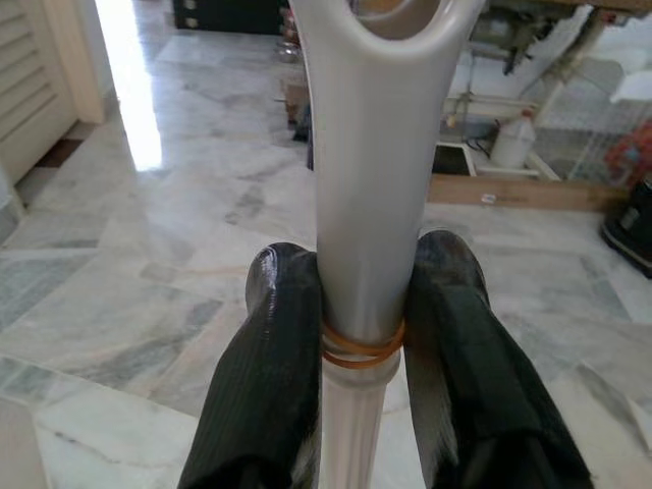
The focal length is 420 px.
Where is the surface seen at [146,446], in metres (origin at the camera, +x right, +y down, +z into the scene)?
(-0.357, 0.393, 0.798)

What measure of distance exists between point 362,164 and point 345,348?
45mm

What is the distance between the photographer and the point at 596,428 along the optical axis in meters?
0.92

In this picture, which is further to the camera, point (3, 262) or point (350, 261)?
point (3, 262)

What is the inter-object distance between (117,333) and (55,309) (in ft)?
0.59

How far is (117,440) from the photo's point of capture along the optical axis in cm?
80.3

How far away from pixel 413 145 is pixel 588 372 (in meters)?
1.20

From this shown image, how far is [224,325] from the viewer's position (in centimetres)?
102.6

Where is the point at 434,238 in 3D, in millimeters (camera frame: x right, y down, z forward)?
(26, -1, 105)

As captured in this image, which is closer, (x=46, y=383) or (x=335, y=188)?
(x=335, y=188)

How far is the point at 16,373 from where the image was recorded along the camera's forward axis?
2.878ft

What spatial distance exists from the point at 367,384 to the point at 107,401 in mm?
933

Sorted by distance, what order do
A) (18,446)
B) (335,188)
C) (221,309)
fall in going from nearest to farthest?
1. (335,188)
2. (18,446)
3. (221,309)

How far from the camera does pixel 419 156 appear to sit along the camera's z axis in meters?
0.07

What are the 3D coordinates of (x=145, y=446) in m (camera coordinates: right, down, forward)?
(-0.359, 0.393, 0.798)

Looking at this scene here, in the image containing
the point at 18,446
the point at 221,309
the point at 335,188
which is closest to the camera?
the point at 335,188

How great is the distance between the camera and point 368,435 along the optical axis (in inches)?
5.13

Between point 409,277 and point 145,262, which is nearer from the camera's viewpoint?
point 409,277

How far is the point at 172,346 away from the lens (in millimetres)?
965

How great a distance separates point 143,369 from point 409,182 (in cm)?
98.7

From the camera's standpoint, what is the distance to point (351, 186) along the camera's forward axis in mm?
71

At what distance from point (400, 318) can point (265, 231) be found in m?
1.25

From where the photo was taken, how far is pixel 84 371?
89.6 cm
